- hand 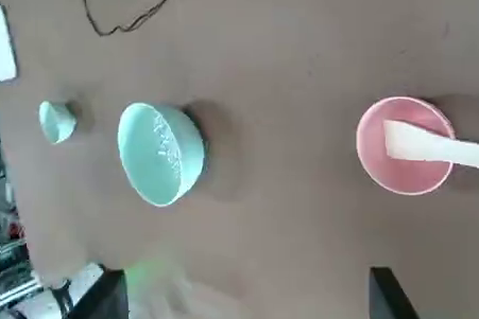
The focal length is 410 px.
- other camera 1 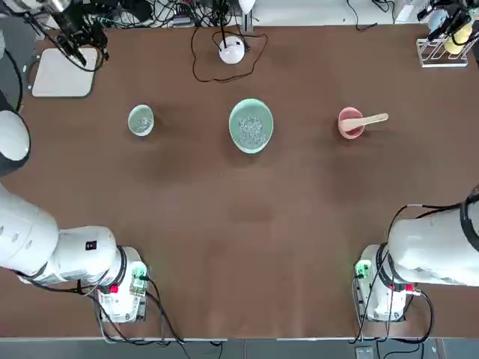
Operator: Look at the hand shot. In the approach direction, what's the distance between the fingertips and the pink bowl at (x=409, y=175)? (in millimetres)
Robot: 355 mm.
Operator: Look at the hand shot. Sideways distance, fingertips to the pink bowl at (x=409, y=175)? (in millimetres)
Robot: 176 mm to the right.
